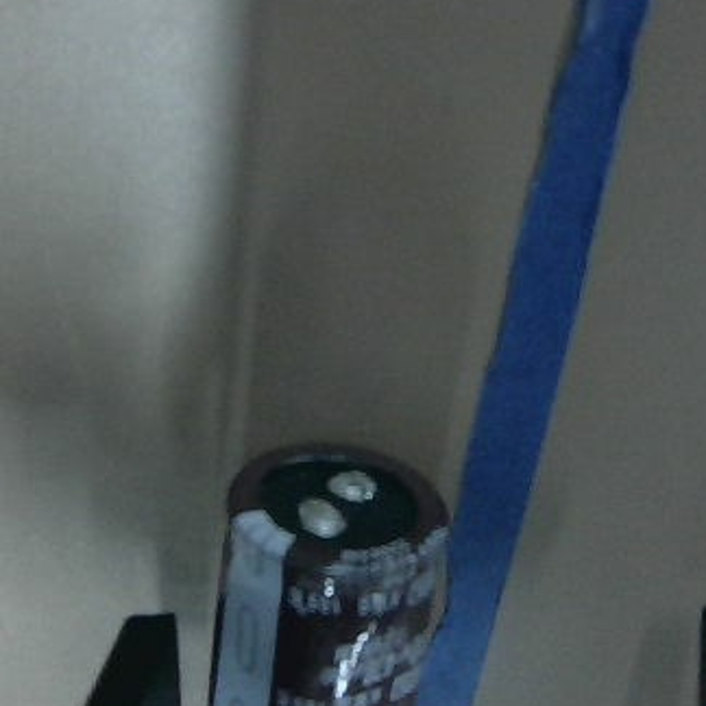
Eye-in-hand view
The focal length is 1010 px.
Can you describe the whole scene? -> A dark brown cylindrical capacitor with a pale stripe and two silvery terminals on its end sits near the bottom of the view. A strip of blue tape runs diagonally down to its right across a plain grey-beige surface. Dark shapes at the lower edges are probably parts of the gripper.
How far is the fingertip position from the capacitor located at [325, 630]? I need it in centimeters. Digits only. -> 3.7
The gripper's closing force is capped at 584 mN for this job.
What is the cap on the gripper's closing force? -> 584 mN
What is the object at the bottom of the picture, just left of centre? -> An electrolytic capacitor
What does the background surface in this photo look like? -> A plain, smooth grey-beige surface
